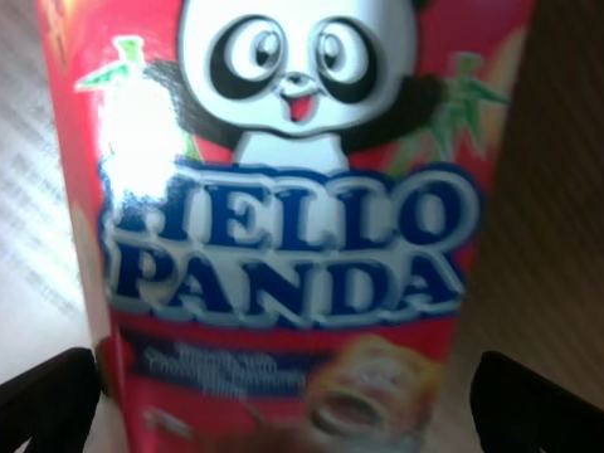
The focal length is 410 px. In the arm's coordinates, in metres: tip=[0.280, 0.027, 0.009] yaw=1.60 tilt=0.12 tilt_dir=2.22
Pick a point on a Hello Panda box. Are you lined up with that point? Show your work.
Hello Panda box: at (281, 125)
Spot straight below the gripper: (278, 371)
Error right in the picture ≈ -0.001 m
Error up in the picture ≈ 0.059 m
Picture right, in the arm's axes = (cos(yaw), sin(yaw)) = (cos(1.60), sin(1.60)) = (-0.029, 1.000)
Picture up, in the arm's axes = (-sin(yaw), cos(yaw)) = (-1.000, -0.029)
Move = error right · picture right + error up · picture up = -0.001 · (-0.029, 1.000) + 0.059 · (-1.000, -0.029) = (-0.059, -0.003) m
New position = tip + move = (0.280, 0.027) + (-0.059, -0.003) = (0.221, 0.024) m
Distance to move = √((-0.059)² + (-0.003)²) = 0.059 m
Lined up (within 0.02 m)? 0.059 ≥ 0.02, so no
